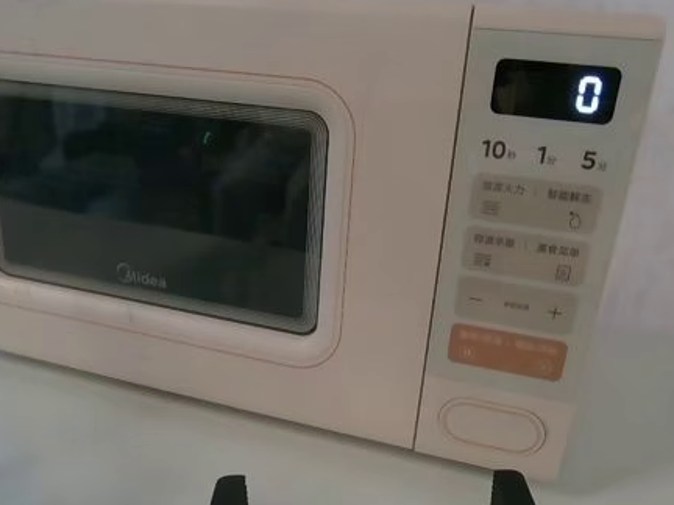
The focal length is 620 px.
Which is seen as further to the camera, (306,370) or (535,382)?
(306,370)

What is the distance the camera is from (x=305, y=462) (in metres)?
0.351

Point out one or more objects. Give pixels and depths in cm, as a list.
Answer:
- button (493, 424): 32.5 cm

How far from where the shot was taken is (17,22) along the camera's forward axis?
1.093ft

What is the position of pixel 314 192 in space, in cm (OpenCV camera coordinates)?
(-1.2, -3.1, 32.1)

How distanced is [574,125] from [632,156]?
2.8 centimetres

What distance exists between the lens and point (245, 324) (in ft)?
1.185

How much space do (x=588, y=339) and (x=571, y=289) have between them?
0.028 m

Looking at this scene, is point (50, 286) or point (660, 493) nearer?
point (660, 493)

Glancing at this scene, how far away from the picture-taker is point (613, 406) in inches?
17.01

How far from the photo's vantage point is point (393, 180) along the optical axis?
303mm

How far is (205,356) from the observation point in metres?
0.370

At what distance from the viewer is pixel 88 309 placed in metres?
0.389

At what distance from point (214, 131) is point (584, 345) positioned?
0.217m

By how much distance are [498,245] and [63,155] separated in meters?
0.251

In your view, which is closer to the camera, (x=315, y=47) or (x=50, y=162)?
(x=315, y=47)

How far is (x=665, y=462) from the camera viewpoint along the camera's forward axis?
37.4 cm

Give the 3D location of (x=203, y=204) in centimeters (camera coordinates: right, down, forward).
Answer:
(-7.4, -2.6, 34.5)
